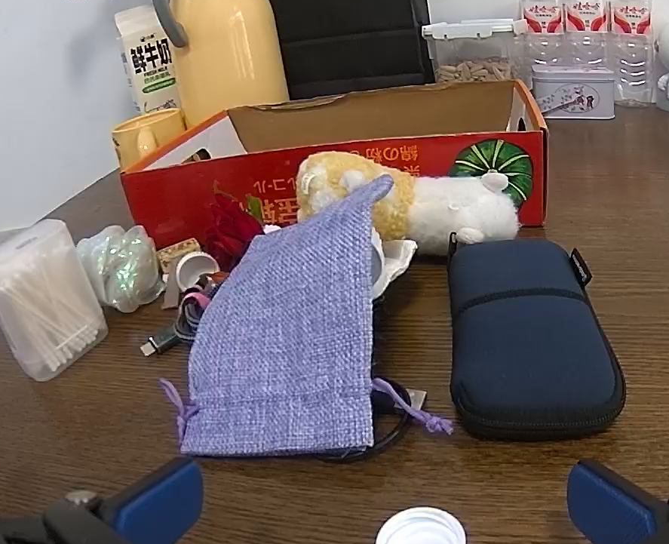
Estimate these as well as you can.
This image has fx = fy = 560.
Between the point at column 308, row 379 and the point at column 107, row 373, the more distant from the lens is the point at column 107, row 373.
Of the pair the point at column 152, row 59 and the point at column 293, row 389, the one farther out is the point at column 152, row 59.
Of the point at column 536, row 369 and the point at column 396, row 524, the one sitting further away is the point at column 536, row 369.
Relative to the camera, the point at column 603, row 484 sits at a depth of 0.106 m.
